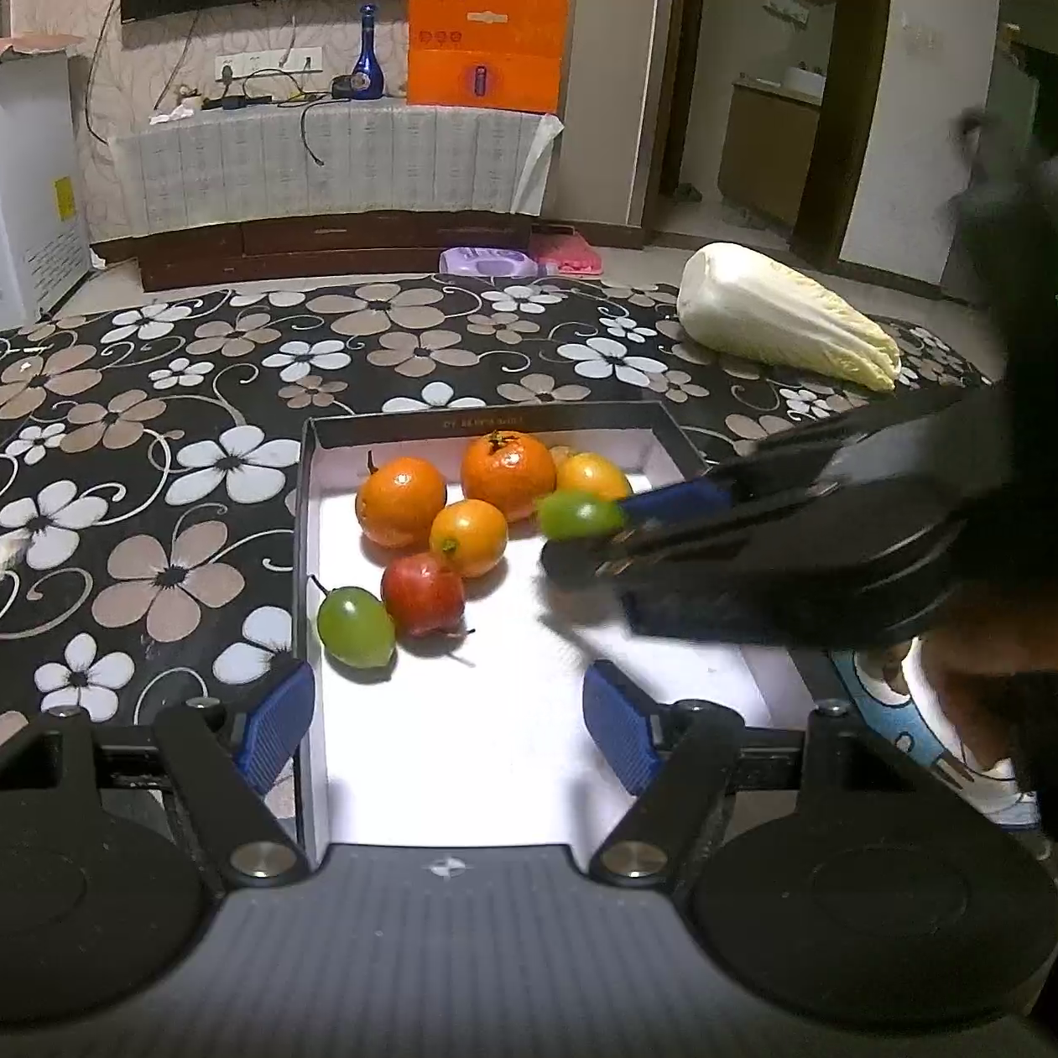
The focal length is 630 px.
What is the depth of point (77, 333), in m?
0.436
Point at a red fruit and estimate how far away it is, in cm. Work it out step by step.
Position in the image: (423, 595)
Edge pixels: (419, 552), (427, 638)
Size in pixels = sqrt((427 - 419)^2 + (638 - 552)^2) = 86 px
Real size ≈ 3.1 cm
Depth = focal length * real size / size in pixels = 630 * 3.1 / 86 = 22.7 cm
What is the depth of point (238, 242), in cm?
157.8
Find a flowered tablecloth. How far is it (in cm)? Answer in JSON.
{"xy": [33, 471], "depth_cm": 30.8}
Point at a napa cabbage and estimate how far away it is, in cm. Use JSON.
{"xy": [788, 315], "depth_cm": 39.8}
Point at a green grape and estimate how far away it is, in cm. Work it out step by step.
Position in the image: (356, 626)
Edge pixels: (355, 586), (355, 669)
Size in pixels = 669 - 586 = 83 px
Real size ≈ 3.0 cm
Depth = focal length * real size / size in pixels = 630 * 3.0 / 83 = 22.8 cm
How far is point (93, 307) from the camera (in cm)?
158.1
